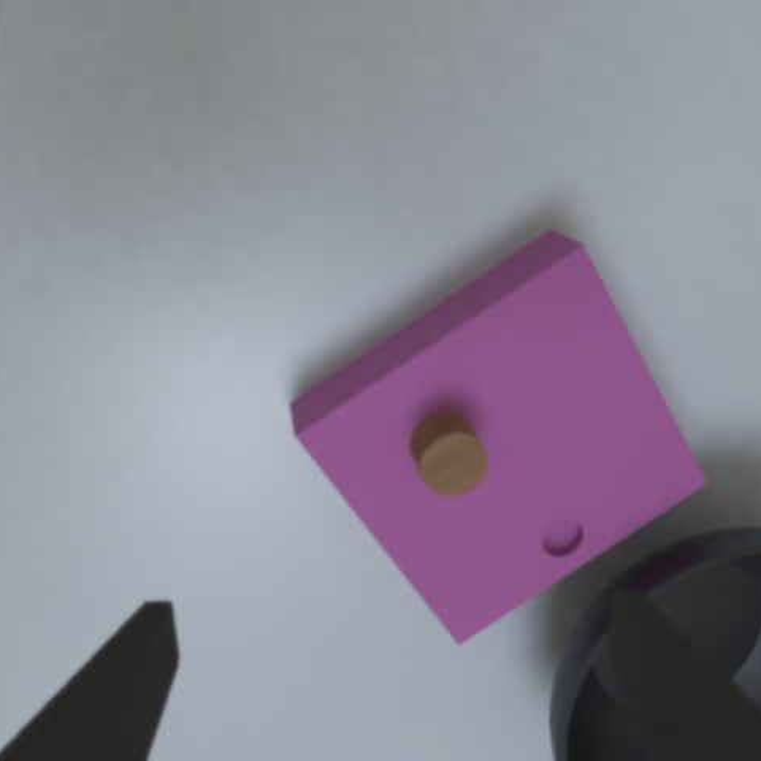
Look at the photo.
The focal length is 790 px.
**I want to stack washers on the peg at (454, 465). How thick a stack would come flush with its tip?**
about 1.8 centimetres

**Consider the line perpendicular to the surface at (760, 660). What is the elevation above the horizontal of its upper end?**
about 55 deg

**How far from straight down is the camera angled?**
about 22 deg

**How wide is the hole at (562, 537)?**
about 1.7 centimetres

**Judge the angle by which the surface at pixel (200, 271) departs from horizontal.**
about 0 deg

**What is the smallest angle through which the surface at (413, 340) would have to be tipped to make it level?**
about 90 deg

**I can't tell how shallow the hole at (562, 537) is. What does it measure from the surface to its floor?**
about 0.6 centimetres

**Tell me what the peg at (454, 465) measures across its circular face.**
about 2.3 centimetres

